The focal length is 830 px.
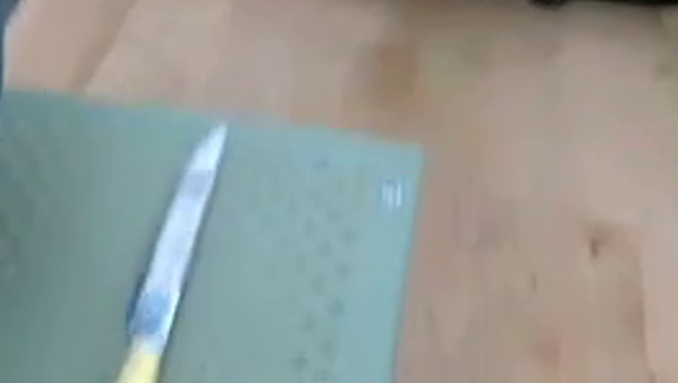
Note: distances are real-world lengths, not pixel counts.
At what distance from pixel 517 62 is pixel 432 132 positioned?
9.3 centimetres

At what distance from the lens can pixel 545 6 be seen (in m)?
0.657

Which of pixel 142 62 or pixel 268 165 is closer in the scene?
pixel 268 165

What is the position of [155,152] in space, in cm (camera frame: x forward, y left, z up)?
(33.8, 7.6, 1.6)

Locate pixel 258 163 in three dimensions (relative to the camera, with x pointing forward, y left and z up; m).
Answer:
(0.338, 0.033, 0.011)

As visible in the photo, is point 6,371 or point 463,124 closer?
point 6,371

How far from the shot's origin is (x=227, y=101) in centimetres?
57.6

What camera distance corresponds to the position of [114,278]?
0.974 ft

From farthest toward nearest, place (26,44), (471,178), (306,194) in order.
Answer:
(26,44) → (471,178) → (306,194)

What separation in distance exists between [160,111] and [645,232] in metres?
0.315

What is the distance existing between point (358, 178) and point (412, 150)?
2.7 cm

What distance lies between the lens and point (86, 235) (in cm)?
30.9

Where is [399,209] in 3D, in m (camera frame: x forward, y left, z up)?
(0.325, -0.022, -0.007)

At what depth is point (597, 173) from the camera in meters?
0.551

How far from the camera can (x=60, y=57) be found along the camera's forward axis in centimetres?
59.6

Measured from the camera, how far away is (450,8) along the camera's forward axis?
2.130ft

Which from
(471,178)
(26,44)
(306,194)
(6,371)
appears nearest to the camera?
(6,371)

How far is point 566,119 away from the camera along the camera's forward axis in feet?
1.905

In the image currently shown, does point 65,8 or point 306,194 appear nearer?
point 306,194

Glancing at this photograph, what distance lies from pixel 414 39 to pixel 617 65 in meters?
0.143

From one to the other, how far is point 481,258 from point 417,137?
0.335 feet

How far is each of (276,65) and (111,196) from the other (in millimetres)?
297

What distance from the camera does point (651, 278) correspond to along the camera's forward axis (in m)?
0.501
